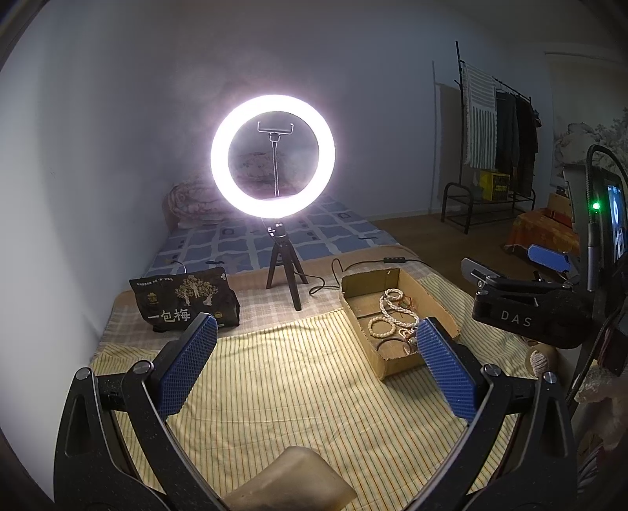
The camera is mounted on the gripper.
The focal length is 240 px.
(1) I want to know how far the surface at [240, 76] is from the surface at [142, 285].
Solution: about 1.55 m
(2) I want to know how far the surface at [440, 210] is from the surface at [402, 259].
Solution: about 1.87 m
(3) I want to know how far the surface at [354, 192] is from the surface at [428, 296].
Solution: about 1.56 m
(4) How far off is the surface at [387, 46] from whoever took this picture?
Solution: about 1.45 m
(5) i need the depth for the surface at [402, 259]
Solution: about 0.73 m
